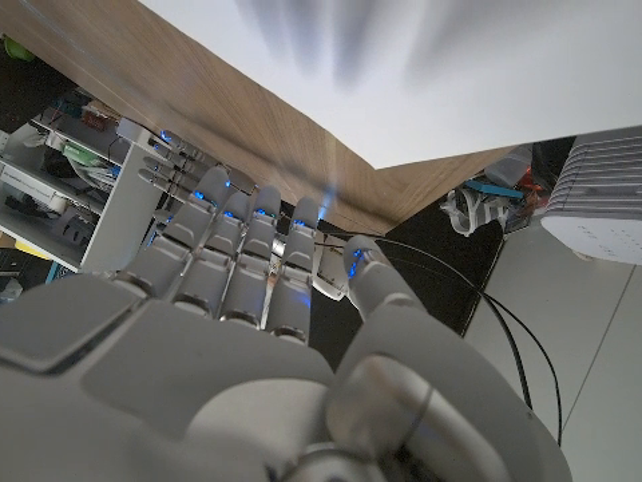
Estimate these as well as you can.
(1) what depth is pixel x=535, y=229 at
No need to be exact. Use a full sentence.
Solution: The camera depth at pixel x=535, y=229 is 162 cm.
(2) Camera-wise, pixel x=155, y=66 or pixel x=336, y=324, which is closer? Use a full sentence.
Solution: Between pixel x=155, y=66 and pixel x=336, y=324, the one more in the foreground is pixel x=155, y=66.
(3) Looking at this photo, is pixel x=145, y=232 farther from the camera than pixel x=606, y=228? Answer yes or no.
Solution: yes
